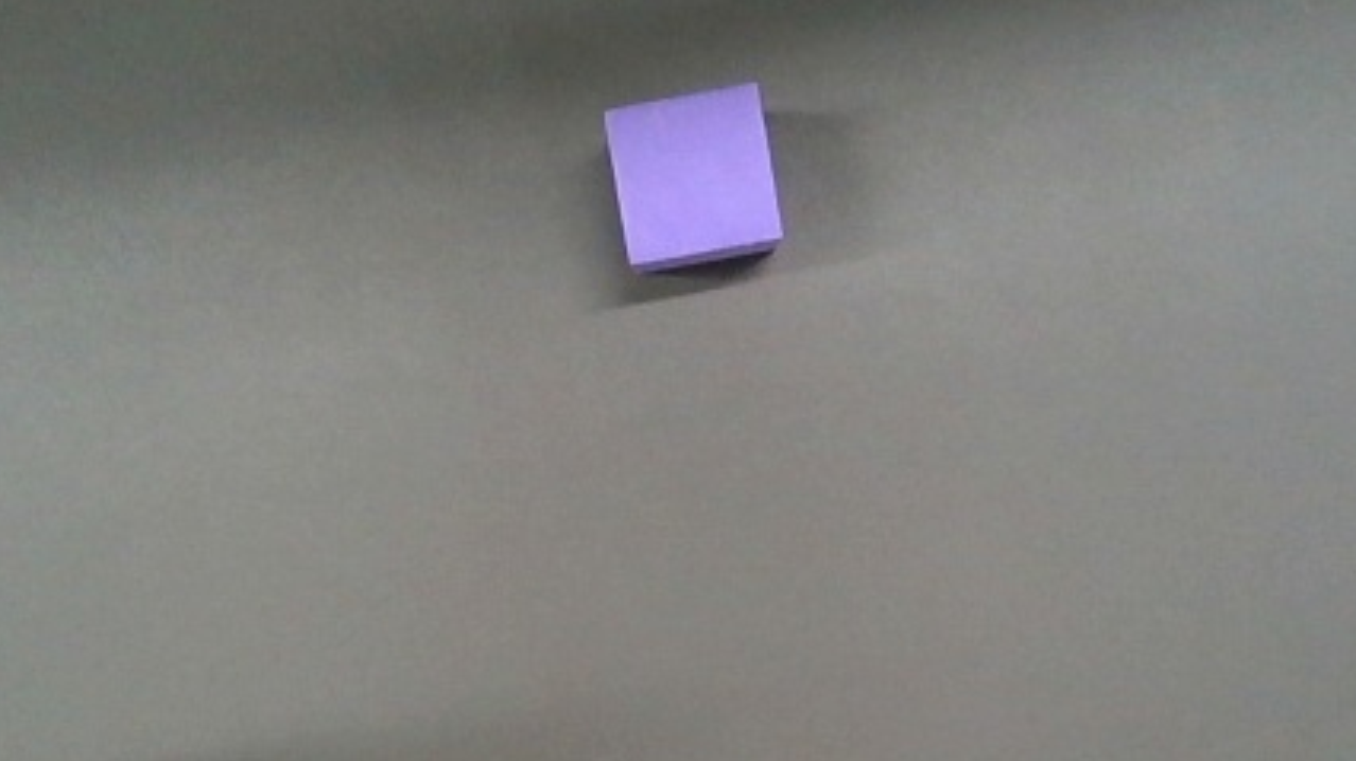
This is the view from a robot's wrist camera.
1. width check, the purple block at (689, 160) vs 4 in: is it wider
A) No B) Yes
A
